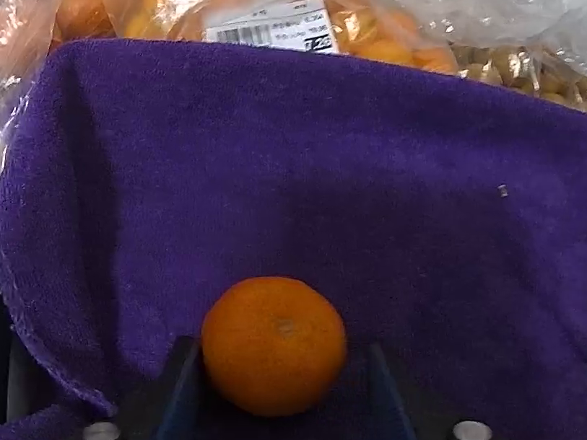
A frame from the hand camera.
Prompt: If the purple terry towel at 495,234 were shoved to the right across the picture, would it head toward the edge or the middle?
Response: the edge

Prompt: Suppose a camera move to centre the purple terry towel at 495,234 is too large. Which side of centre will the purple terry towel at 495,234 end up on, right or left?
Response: left

